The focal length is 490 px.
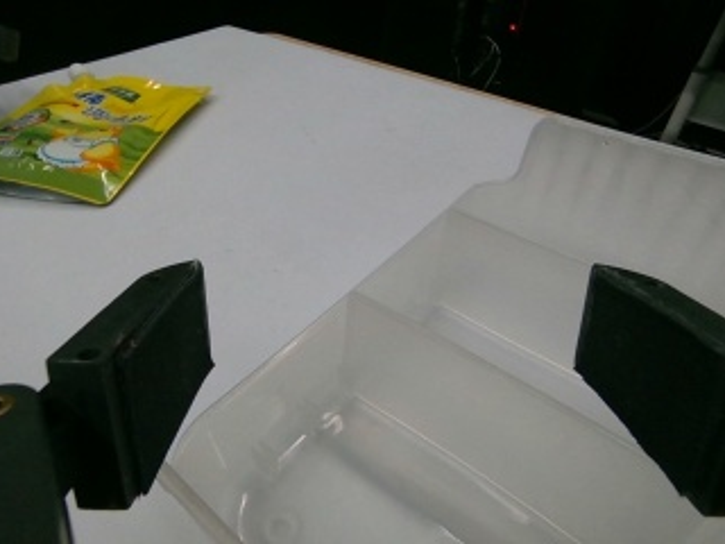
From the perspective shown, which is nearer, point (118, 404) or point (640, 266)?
point (118, 404)

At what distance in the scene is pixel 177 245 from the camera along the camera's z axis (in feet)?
0.999

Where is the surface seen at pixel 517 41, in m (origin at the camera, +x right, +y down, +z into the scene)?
(0.584, -0.866, 1.858)

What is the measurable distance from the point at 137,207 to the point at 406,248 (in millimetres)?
215

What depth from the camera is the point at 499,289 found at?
23.7 centimetres

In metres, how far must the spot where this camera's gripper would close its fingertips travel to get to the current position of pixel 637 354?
0.050

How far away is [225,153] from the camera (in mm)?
396

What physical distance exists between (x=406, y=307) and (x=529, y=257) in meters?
0.061

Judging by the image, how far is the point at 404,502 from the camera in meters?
0.187

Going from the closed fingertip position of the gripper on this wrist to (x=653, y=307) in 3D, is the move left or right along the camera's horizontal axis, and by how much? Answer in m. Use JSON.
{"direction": "right", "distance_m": 0.042}

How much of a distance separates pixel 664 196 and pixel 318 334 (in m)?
0.168

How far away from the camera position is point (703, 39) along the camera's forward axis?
142.6 cm

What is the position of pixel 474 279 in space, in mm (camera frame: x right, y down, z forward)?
(55, 4, 242)

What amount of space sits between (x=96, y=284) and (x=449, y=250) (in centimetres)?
19.9

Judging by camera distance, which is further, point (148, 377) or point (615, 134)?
point (615, 134)

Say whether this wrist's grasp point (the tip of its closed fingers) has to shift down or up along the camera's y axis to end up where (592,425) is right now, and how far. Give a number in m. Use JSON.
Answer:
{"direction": "down", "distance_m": 0.038}

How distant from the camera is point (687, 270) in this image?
0.230m

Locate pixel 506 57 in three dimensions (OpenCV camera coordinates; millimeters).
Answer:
(538, -802, 1849)

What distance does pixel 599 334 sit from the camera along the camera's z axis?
96 mm

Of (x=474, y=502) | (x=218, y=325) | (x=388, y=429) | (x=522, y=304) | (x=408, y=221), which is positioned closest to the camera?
(x=474, y=502)

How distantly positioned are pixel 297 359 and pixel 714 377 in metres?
0.131

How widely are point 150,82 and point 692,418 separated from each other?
0.523 meters

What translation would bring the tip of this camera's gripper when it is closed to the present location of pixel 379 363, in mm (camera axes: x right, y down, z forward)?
(1, 30, 81)

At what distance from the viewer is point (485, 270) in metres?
0.235

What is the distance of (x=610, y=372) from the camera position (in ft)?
0.306

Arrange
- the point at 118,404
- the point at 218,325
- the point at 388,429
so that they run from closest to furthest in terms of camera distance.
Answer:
the point at 118,404 → the point at 388,429 → the point at 218,325

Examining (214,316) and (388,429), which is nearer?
(388,429)
